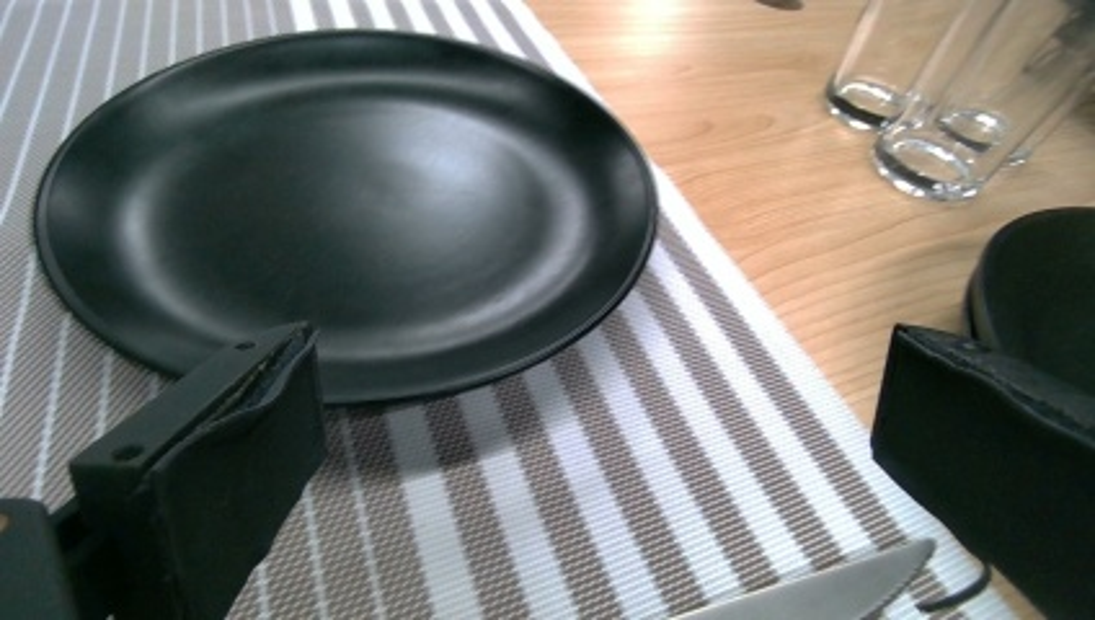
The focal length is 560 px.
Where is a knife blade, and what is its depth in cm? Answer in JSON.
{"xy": [845, 592], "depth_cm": 15.1}
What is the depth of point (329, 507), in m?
0.152
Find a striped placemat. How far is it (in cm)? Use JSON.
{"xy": [644, 481], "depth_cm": 16.8}
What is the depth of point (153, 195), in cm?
20.3
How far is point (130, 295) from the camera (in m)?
0.168
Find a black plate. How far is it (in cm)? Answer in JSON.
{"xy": [370, 184], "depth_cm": 23.2}
